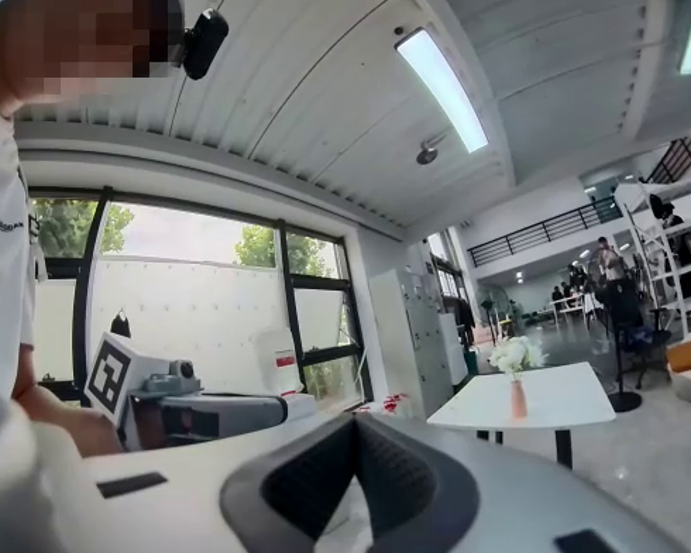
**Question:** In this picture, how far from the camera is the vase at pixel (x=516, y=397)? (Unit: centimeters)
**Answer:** 54.2 centimeters

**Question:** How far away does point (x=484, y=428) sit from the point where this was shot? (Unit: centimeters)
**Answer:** 54.6 centimeters

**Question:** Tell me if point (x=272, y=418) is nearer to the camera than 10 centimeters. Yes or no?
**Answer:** no

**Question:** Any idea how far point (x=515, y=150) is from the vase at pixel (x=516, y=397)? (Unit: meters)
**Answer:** 2.820 meters

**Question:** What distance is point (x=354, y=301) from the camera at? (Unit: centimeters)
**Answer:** 268.4 centimeters

